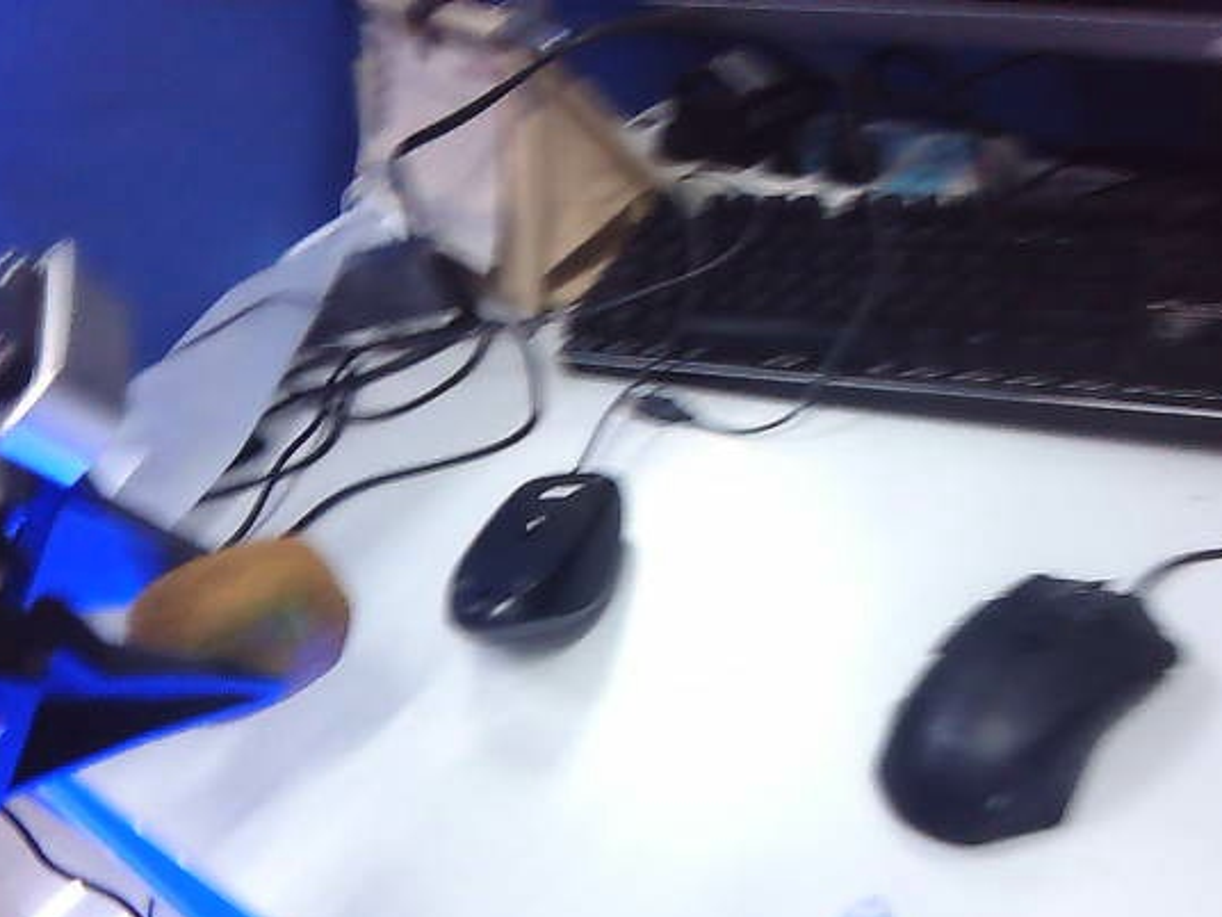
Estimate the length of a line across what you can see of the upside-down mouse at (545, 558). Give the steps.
True span ≈ 6.3 cm
Edge pixels: (484, 527), (614, 593)
Span in pixels = √((614 − 484)² + (593 − 527)²) = 146 px
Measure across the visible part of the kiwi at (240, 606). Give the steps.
True span ≈ 4.3 cm
Edge pixels: (229, 666), (254, 538)
Span in pixels = √((254 − 229)² + (666 − 538)²) = 130 px
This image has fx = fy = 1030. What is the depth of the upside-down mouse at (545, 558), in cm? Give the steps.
Depth = focal length × true span ÷ span in pixels = 1030 × 6.3 ÷ 146 = 44.4 cm
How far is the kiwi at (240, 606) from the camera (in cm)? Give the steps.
Depth = focal length × true span ÷ span in pixels = 1030 × 4.3 ÷ 130 = 34.1 cm
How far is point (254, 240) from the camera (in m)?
0.656
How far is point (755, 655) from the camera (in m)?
0.414
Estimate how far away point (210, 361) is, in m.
0.583
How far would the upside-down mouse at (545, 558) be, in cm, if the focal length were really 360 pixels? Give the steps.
Depth = focal length × true span ÷ span in pixels = 360 × 6.3 ÷ 146 = 15.5 cm
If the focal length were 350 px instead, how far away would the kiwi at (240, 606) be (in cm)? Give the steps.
Depth = focal length × true span ÷ span in pixels = 350 × 4.3 ÷ 130 = 11.6 cm
